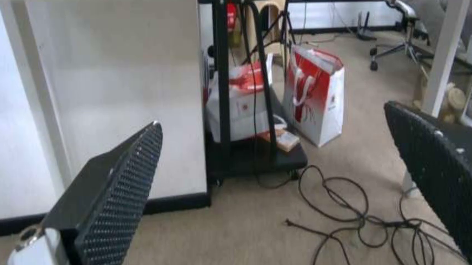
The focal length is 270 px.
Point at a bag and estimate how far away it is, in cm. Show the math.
Location: (314, 86)
Edges: (284, 93), (343, 100)
Apparent size = √((343 − 284)² + (100 − 93)²) = 59 px
Physical size ≈ 30.4 cm
Depth = focal length × physical size ÷ apparent size = 270 × 30.4 ÷ 59 = 139.1 cm
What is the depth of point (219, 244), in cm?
87.9
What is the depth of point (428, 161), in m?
0.089
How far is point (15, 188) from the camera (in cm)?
85.1
